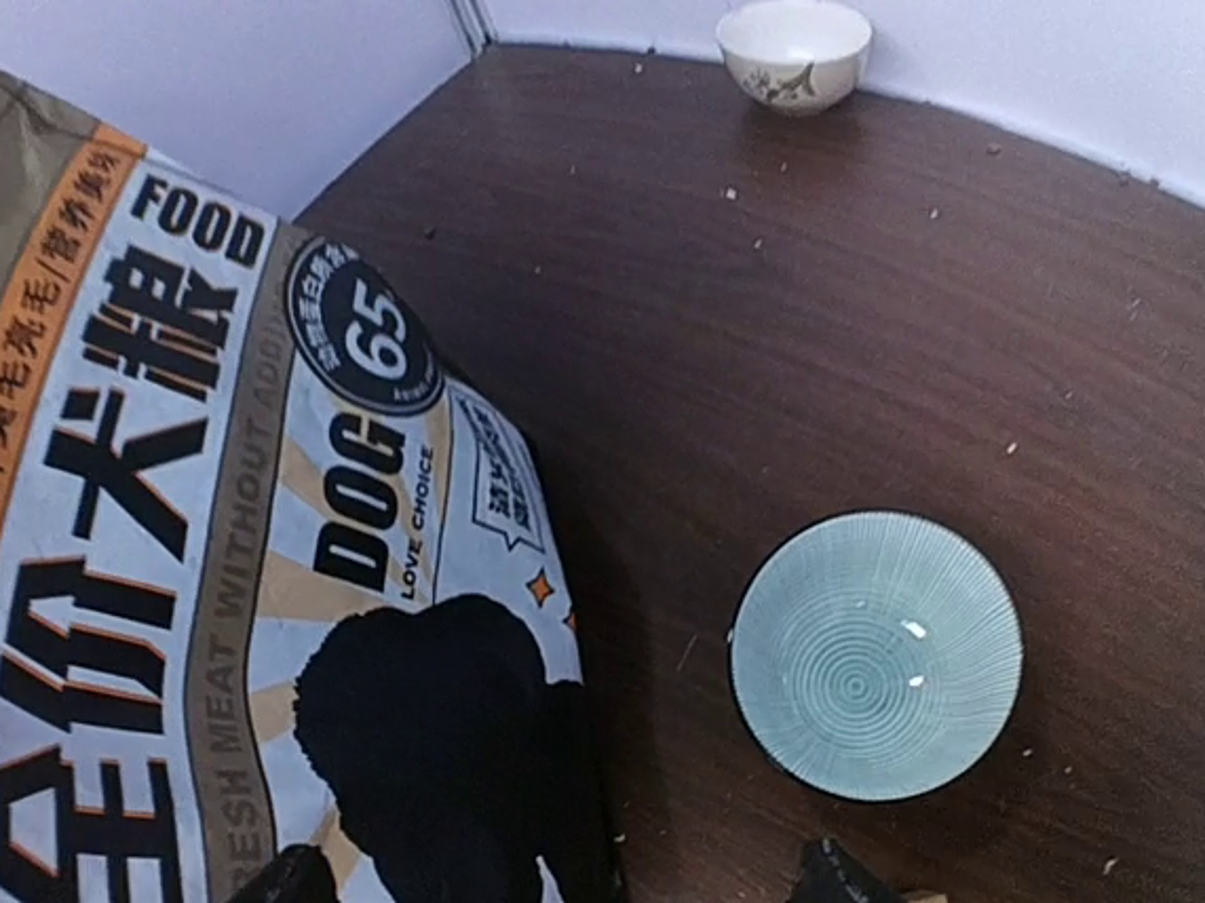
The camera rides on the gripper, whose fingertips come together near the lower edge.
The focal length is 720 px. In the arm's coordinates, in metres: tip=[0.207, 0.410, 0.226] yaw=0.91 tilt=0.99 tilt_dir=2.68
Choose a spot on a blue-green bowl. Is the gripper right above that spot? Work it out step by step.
Blue-green bowl: at (878, 631)
Going straight down, the gripper lands at: (706, 882)
Gap right in the picture ≈ 0.082 m
Gap up in the picture ≈ 0.090 m
Picture right, in the arm's axes = (cos(yaw), sin(yaw)) = (cos(0.91), sin(0.91)) = (0.614, 0.790)
Picture up, in the arm's axes = (-sin(yaw), cos(yaw)) = (-0.790, 0.614)
Move = gap right · picture right + gap up · picture up = 0.082 · (0.614, 0.790) + 0.090 · (-0.790, 0.614) = (-0.021, 0.120) m
Target = tip + move = (0.207, 0.410) + (-0.021, 0.120) = (0.186, 0.530) m
Length of the move = √((-0.021)² + 0.120²) = 0.122 m
Lined up (within 0.02 m)? 0.122 ≥ 0.02, so no
